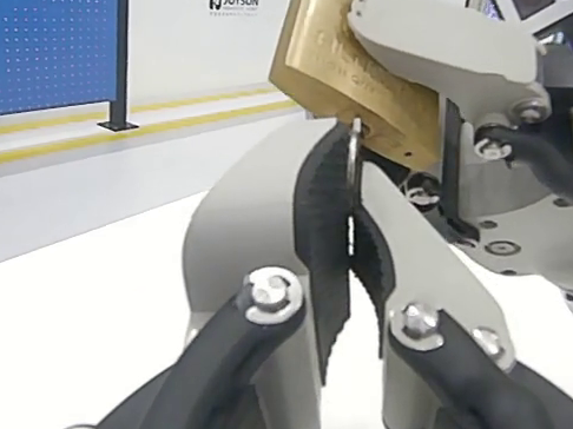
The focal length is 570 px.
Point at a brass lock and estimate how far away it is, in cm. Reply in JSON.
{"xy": [321, 66], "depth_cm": 12.2}
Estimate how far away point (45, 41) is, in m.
2.234
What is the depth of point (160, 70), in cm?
285.6
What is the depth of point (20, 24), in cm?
212.4
